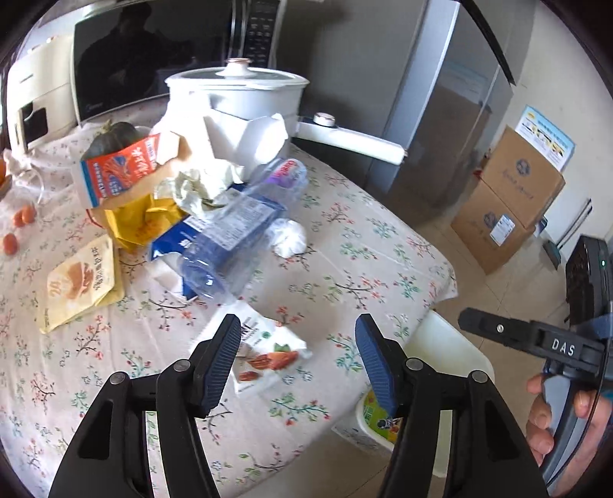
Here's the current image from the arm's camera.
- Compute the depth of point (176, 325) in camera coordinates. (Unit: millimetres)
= 209
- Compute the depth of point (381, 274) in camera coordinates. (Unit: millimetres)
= 305
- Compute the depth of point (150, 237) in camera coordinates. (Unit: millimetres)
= 251
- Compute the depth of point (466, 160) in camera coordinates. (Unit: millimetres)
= 766
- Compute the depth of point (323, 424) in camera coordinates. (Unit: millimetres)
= 176
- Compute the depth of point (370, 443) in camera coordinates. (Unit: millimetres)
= 272
